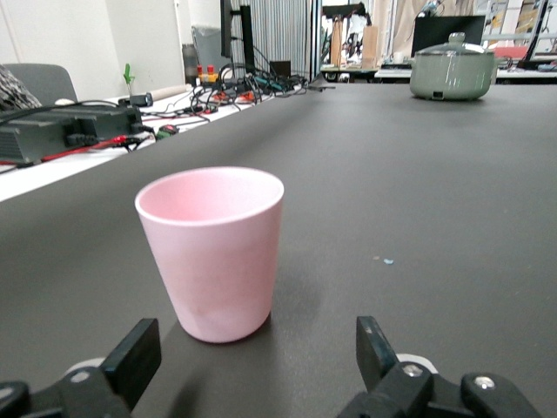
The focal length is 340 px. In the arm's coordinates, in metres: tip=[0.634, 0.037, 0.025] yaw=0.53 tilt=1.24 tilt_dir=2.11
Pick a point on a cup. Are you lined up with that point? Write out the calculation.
Cup: at (211, 251)
Going straight down, the gripper lands at: (263, 370)
Gap right in the image ≈ -0.019 m
Gap up in the image ≈ 0.007 m
Image right, in the arm's axes = (cos(yaw), sin(yaw)) = (cos(0.53), sin(0.53)) = (0.863, 0.506)
Image up, in the arm's axes = (-sin(yaw), cos(yaw)) = (-0.506, 0.863)
Move = gap right × image right + gap up × image up = -0.019 × (0.863, 0.506) + 0.007 × (-0.506, 0.863) = (-0.020, -0.004) m
Goal = tip + move = (0.634, 0.037) + (-0.020, -0.004) = (0.614, 0.033) m
Length of the move = √((-0.020)² + (-0.004)²) = 0.02040 m
Lined up (within 0.02 m)? 0.02040 ≥ 0.02, so no
